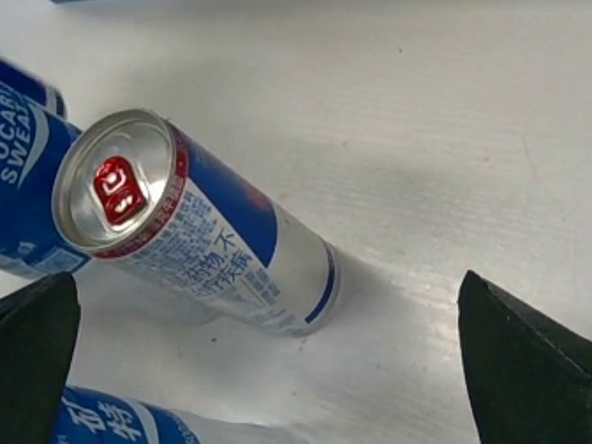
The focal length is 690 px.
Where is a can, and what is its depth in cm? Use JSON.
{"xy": [143, 198], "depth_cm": 22.1}
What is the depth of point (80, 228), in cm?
22.9
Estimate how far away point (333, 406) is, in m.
0.307
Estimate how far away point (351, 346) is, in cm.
31.3
